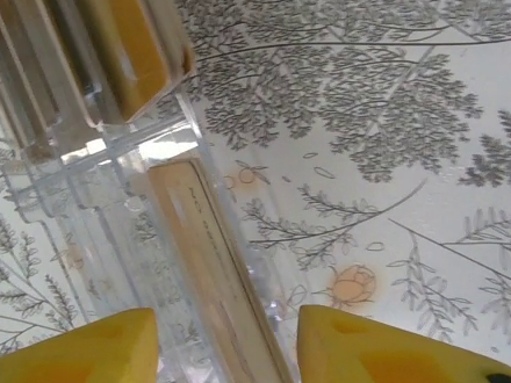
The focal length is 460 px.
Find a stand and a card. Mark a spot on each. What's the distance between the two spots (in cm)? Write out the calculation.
Stand: at (96, 183), depth ≈ 21.0 cm
Card: at (210, 283), depth ≈ 20.6 cm
Gap across the image ≈ 6.9 cm
Depth gap = 21.0 - 20.6 = 0.4 cm
Straight-line distance = sqrt(gap across the image^2 + depth gap^2) = sqrt(6.9^2 + 0.4^2) = 6.9 cm
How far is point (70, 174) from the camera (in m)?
0.211
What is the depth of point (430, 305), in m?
0.195
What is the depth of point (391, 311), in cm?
19.7
